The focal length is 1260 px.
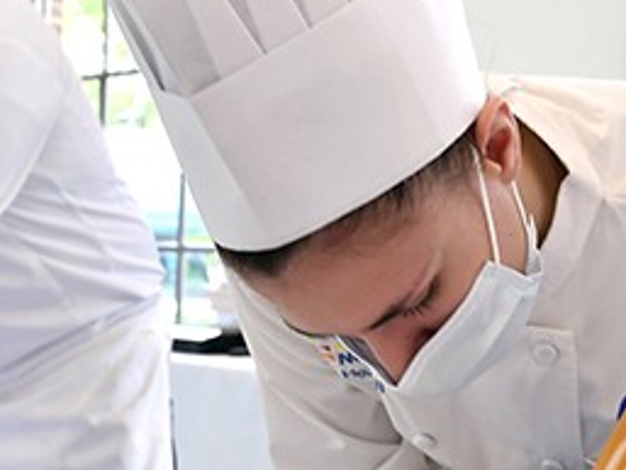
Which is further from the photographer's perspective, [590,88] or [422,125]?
[590,88]

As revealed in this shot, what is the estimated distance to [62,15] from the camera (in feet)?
20.0

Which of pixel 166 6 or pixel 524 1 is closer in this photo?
pixel 166 6

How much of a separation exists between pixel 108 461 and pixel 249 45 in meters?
1.33

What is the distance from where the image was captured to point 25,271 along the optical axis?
6.97 feet

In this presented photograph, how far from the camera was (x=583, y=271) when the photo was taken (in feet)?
4.11

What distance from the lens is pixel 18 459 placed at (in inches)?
83.1

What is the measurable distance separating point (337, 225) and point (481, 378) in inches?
13.0

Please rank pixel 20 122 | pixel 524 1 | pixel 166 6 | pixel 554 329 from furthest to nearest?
pixel 524 1 → pixel 20 122 → pixel 554 329 → pixel 166 6

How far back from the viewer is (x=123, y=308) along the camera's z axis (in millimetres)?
2277

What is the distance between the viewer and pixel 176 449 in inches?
139

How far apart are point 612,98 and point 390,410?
0.39m

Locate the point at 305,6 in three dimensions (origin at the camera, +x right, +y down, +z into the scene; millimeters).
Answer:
(-8, -177, 1002)

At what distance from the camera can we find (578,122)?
51.1 inches

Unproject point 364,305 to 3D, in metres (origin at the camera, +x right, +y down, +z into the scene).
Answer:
(0.04, 0.06, 1.01)

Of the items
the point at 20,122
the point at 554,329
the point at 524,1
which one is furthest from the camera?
the point at 524,1

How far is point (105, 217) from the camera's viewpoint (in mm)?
2259

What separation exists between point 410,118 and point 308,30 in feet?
0.35

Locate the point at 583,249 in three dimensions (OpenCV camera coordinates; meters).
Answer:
(0.25, 0.02, 1.24)

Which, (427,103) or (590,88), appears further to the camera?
(590,88)

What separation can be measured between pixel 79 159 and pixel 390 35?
1.28 m

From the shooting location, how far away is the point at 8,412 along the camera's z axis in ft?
6.95

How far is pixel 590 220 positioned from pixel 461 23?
0.24 m
